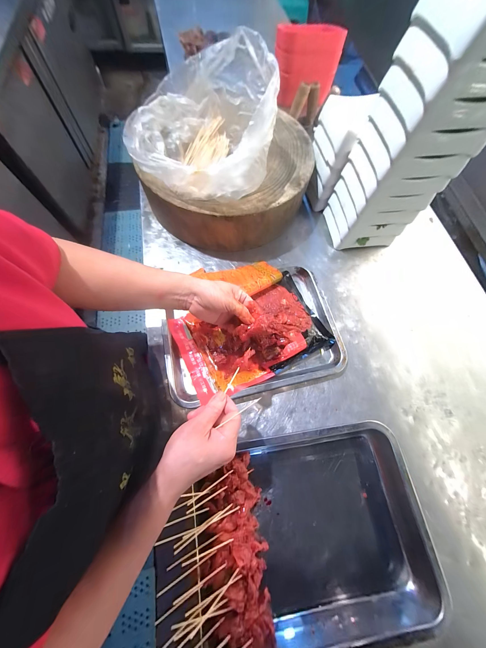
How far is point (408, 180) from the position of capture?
38.9 centimetres

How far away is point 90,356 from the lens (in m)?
0.215

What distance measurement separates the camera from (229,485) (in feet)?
1.098

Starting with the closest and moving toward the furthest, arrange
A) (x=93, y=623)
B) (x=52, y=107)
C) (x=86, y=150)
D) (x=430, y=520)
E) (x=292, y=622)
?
(x=93, y=623)
(x=292, y=622)
(x=430, y=520)
(x=52, y=107)
(x=86, y=150)

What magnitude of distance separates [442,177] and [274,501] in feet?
2.111

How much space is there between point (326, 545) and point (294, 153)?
0.763 metres

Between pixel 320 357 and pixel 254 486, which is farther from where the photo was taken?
pixel 320 357

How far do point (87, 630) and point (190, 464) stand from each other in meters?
0.154

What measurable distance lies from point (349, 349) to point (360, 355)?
2.5 centimetres

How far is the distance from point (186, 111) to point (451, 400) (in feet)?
2.665

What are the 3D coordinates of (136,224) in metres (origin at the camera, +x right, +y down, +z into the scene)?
(-0.706, -0.663, 1.449)

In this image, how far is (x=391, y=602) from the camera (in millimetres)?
310

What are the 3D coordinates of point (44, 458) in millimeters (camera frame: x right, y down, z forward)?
(-147, 99, 161)

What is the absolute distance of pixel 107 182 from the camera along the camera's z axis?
5.096 ft

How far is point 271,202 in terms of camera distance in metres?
0.448

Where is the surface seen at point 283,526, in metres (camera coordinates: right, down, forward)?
(0.066, 0.328, 0.352)

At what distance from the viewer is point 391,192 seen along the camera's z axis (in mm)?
405

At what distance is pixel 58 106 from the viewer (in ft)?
3.393

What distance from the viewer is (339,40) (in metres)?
0.608

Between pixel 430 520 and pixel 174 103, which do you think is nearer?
pixel 430 520

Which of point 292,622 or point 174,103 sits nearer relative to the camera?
point 292,622

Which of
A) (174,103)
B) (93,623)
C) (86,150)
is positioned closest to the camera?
(93,623)

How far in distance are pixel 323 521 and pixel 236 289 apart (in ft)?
1.329
